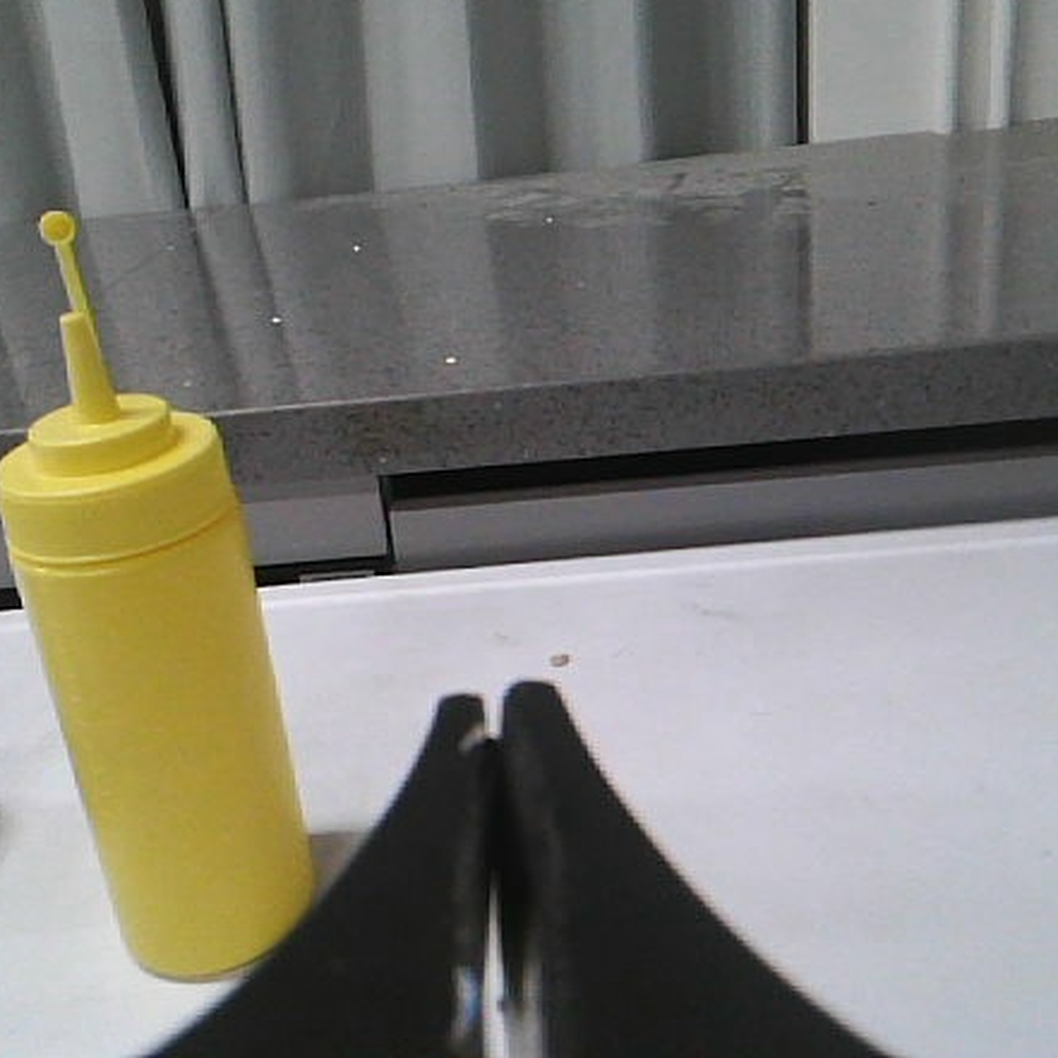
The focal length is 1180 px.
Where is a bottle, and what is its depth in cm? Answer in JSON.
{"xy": [116, 500], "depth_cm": 30.4}
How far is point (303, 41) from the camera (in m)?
1.10
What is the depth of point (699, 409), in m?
0.55
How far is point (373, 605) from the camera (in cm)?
56.6
